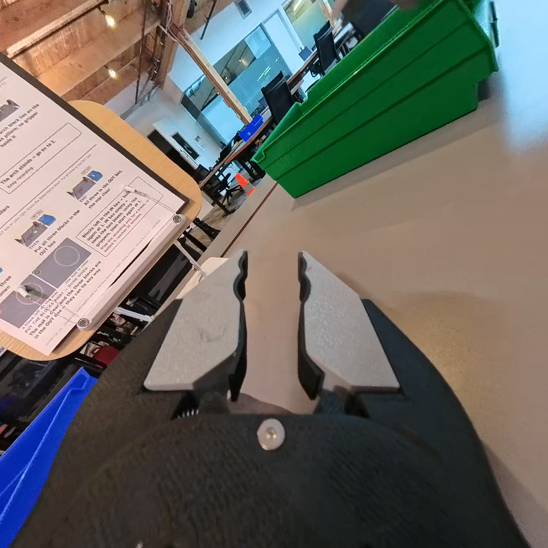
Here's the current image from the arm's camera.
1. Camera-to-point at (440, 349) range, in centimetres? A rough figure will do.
13
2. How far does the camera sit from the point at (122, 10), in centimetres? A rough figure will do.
397
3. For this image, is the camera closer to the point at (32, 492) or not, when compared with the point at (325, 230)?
Yes
